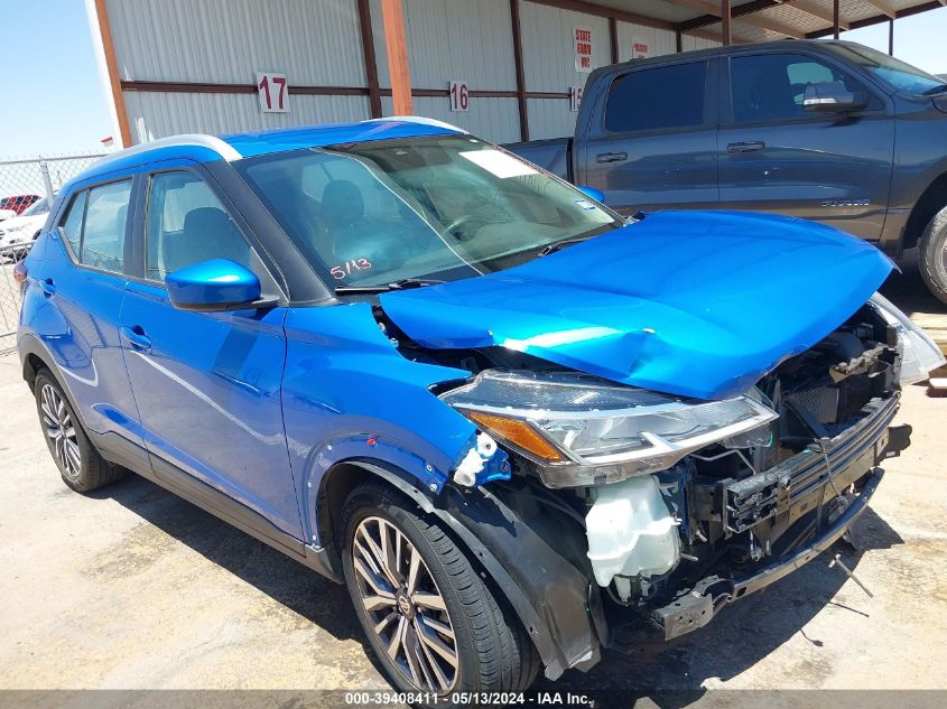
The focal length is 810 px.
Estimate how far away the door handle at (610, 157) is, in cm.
699.6
